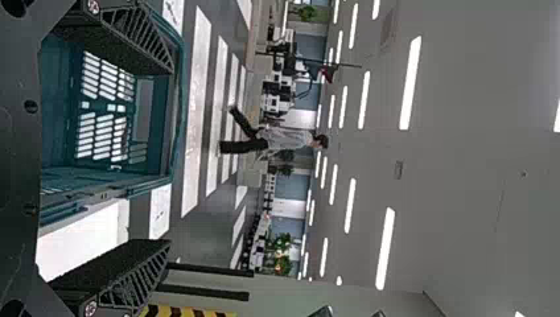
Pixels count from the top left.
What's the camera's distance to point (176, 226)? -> Looks like 10.0 ft.
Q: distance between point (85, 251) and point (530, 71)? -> The distance is about 8.9 ft.
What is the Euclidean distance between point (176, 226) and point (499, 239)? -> It's about 9.5 ft.
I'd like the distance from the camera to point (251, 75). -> Somewhere near 22.2 ft.
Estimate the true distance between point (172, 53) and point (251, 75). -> Roughly 21.7 ft.
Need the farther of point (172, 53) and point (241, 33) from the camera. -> That would be point (241, 33).
